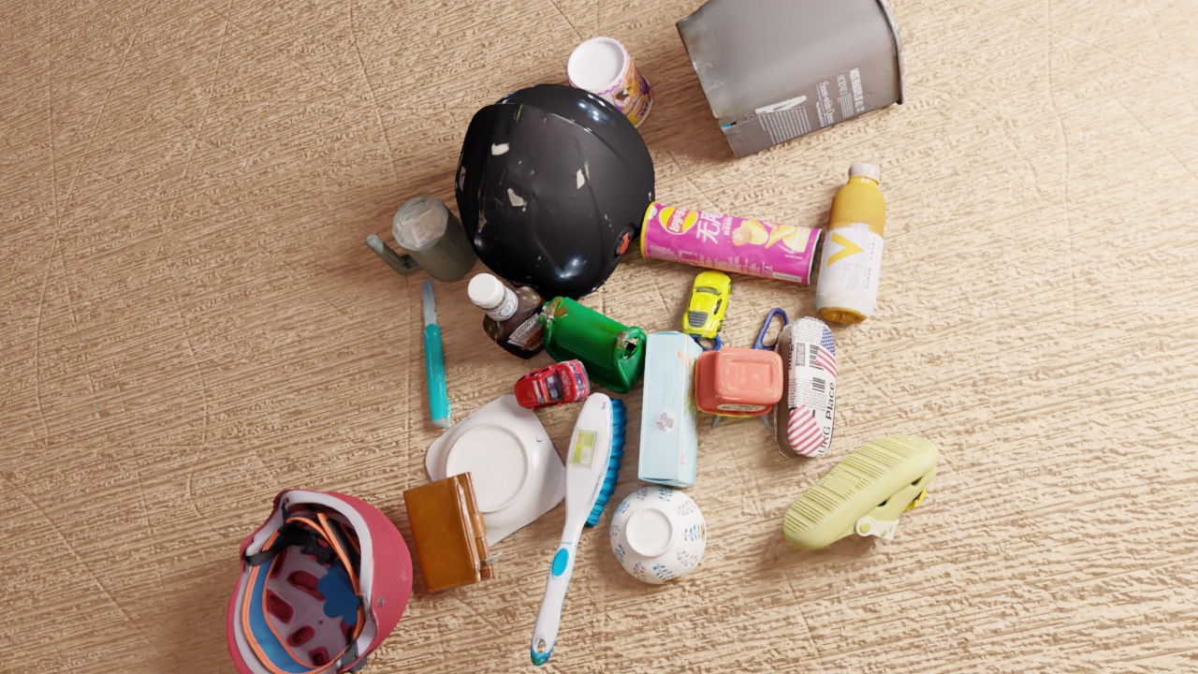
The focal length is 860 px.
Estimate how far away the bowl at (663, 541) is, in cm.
98.7
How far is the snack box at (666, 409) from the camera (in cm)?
100.8
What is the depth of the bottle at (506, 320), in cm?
103.4
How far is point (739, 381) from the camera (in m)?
0.940
